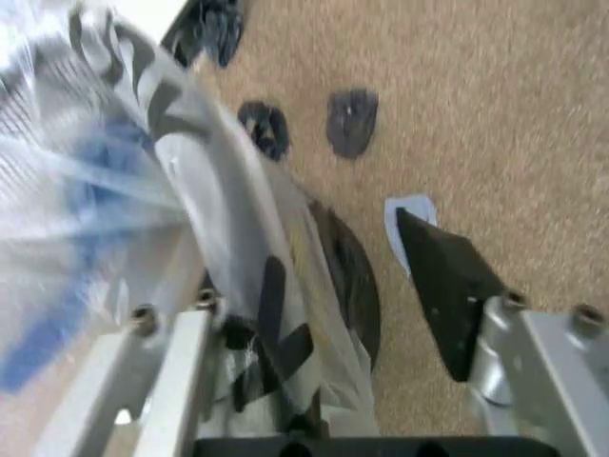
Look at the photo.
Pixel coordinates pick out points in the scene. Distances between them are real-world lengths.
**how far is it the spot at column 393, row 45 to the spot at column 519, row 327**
31.2 centimeters

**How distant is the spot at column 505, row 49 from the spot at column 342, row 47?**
16.5 centimeters

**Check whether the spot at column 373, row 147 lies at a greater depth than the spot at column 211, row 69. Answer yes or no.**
no

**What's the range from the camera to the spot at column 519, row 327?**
7.8 centimeters

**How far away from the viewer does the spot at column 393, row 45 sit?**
33.6 centimeters

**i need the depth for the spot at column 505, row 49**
29.2 centimeters

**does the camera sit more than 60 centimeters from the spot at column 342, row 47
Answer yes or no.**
no

